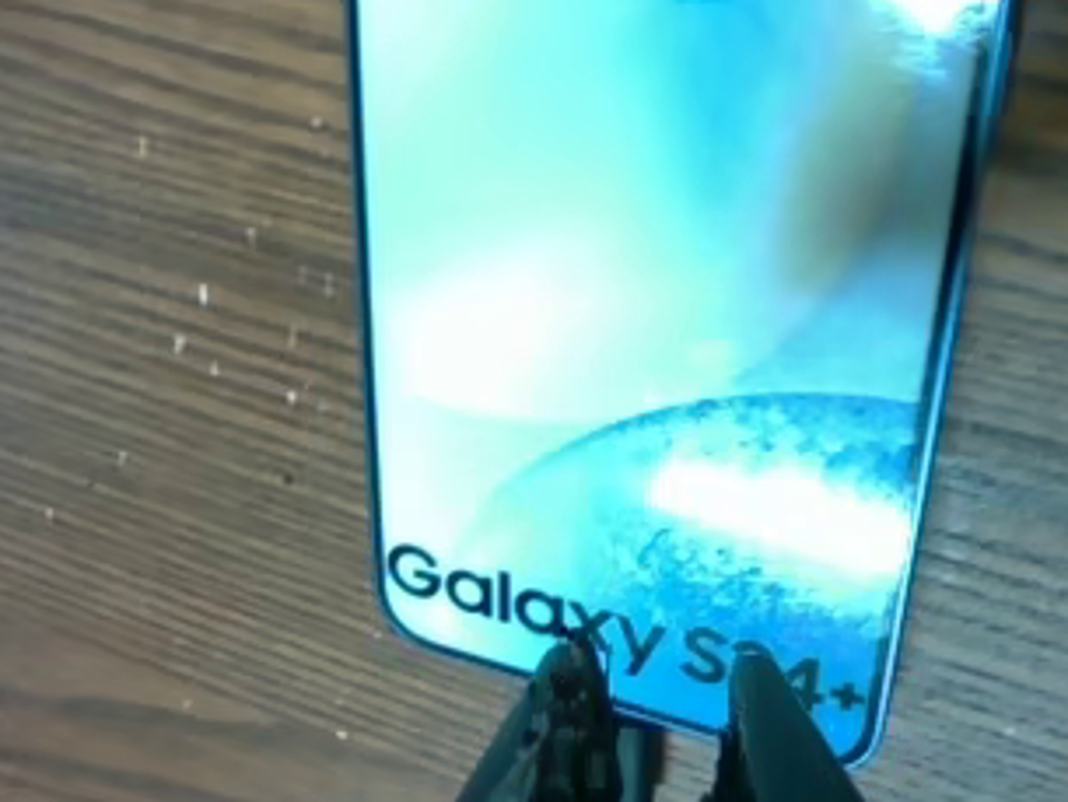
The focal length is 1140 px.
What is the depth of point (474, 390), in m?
0.146
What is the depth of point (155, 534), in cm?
19.0
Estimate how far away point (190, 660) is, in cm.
19.9
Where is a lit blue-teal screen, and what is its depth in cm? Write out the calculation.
Position in the image: (670, 159)
Edges: (358, 215), (968, 215)
Apparent span = 968 − 358 = 610 px
Real span ≈ 7.4 cm
Depth = focal length × real span ÷ apparent span = 1140 × 7.4 ÷ 610 = 13.8 cm
